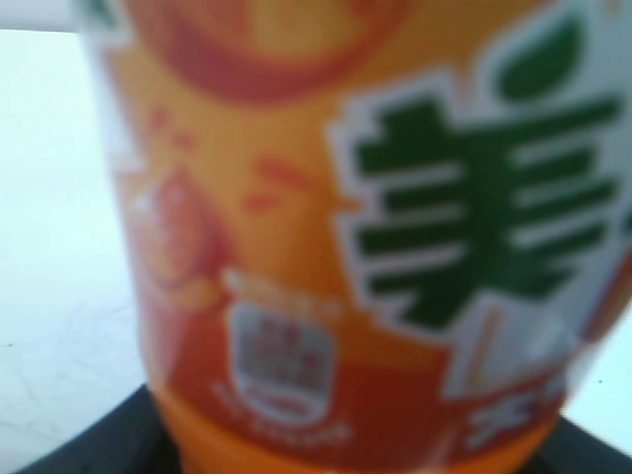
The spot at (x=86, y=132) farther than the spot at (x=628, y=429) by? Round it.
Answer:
That's about 16 cm.
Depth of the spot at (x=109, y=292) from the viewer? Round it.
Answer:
I'd estimate 22 cm.
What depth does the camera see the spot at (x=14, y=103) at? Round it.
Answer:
38 cm or so.
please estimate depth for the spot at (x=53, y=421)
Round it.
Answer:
Around 17 cm.
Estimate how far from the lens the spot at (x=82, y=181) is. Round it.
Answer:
Roughly 30 cm from the viewpoint.
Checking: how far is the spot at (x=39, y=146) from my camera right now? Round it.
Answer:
Depth: 33 cm.
